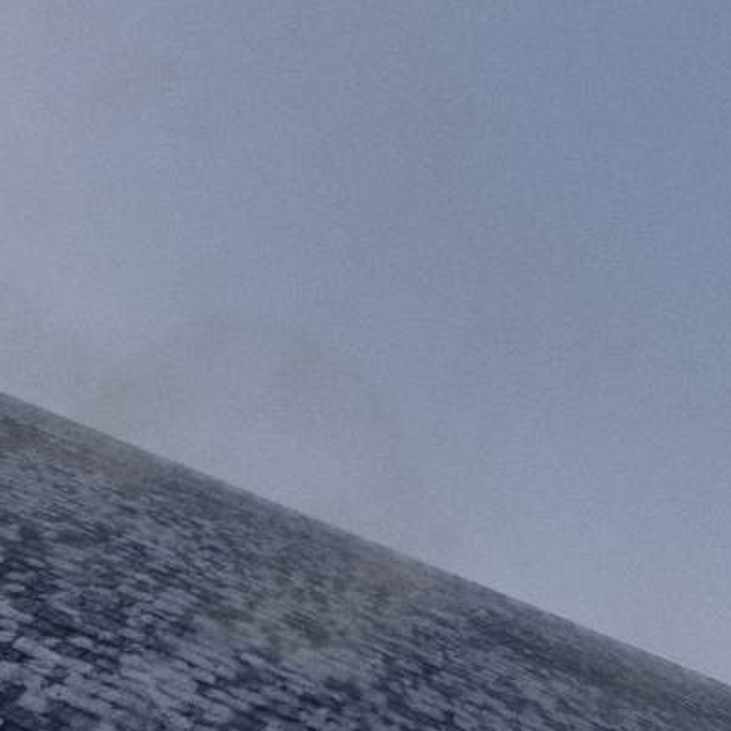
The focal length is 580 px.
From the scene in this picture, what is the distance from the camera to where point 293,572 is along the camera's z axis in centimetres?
791

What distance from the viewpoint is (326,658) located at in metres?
6.39

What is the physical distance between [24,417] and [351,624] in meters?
5.77

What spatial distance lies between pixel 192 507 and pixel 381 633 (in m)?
3.15

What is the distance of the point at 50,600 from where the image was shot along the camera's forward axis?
563 centimetres

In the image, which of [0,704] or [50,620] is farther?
[50,620]

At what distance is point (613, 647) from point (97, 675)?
7444mm

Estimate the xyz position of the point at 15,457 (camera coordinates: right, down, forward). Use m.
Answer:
(-4.62, 1.16, 8.07)

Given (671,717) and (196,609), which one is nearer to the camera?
(196,609)

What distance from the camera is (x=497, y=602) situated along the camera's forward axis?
9.31 m

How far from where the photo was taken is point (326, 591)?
7766mm

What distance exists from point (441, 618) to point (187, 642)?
3.68m

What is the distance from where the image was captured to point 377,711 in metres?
5.89

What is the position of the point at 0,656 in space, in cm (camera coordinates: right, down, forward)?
(-274, 214, 481)

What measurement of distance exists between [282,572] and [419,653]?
189 centimetres

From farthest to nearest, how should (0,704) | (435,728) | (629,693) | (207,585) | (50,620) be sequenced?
(629,693) > (207,585) > (435,728) > (50,620) > (0,704)

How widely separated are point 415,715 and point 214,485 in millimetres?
4540

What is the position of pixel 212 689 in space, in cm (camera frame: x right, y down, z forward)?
(-127, 265, 534)

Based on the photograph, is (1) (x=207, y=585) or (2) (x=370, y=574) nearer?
(1) (x=207, y=585)

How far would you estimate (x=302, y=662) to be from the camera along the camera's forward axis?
6.17 meters

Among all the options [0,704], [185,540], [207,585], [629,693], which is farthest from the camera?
[629,693]

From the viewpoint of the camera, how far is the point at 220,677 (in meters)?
5.52

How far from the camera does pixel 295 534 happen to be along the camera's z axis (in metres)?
9.03
